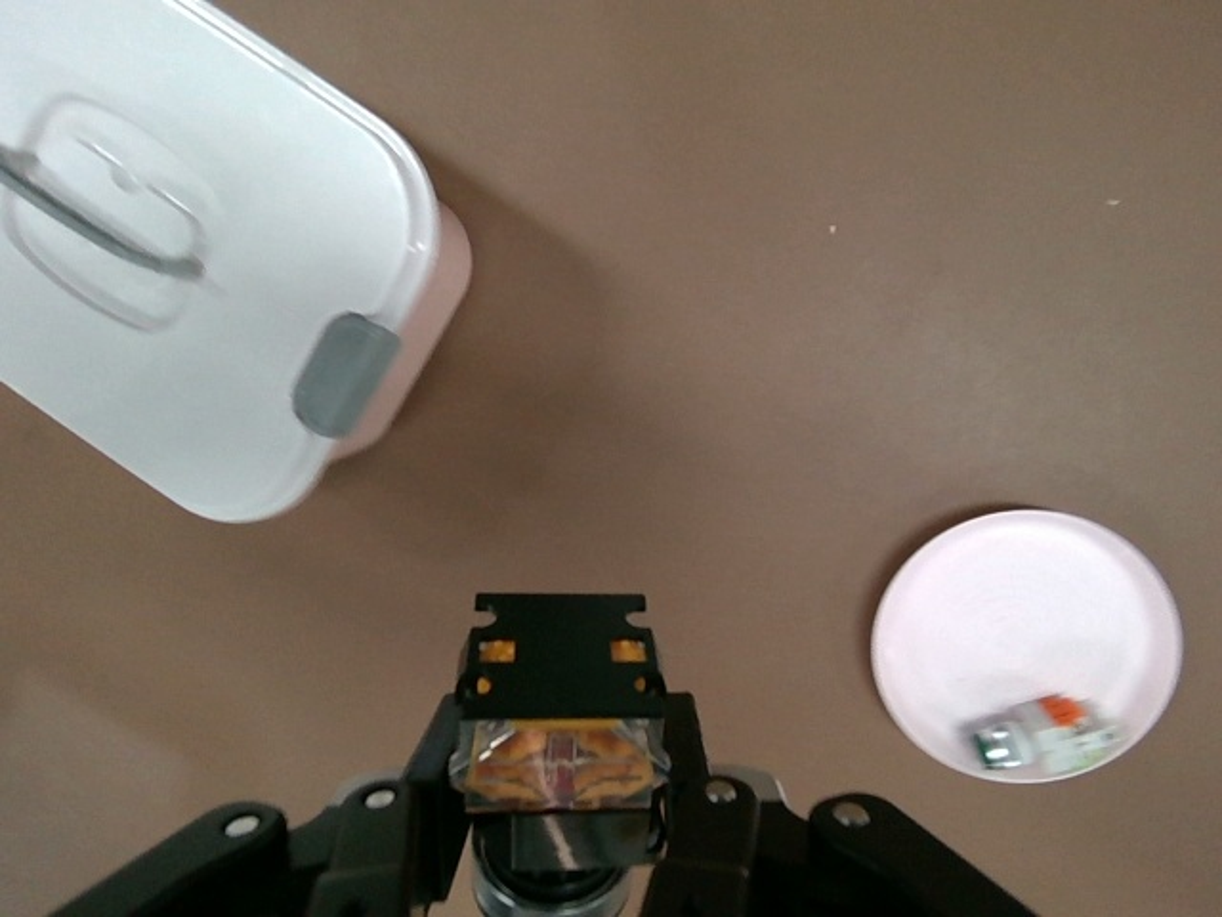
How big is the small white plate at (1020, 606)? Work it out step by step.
Real size ≈ 19.0 cm
Opposite edges: (873, 646), (1180, 646)
Size in pixels = 1180 - 873 = 307 px
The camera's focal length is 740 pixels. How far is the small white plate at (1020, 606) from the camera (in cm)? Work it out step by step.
Distance = focal length * real size / size in pixels = 740 * 19.0 / 307 = 45.8 cm
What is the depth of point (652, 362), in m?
0.510
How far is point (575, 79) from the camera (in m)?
0.494
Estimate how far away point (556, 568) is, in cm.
54.0
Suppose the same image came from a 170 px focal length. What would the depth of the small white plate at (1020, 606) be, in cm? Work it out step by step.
Distance = focal length * real size / size in pixels = 170 * 19.0 / 307 = 10.5 cm
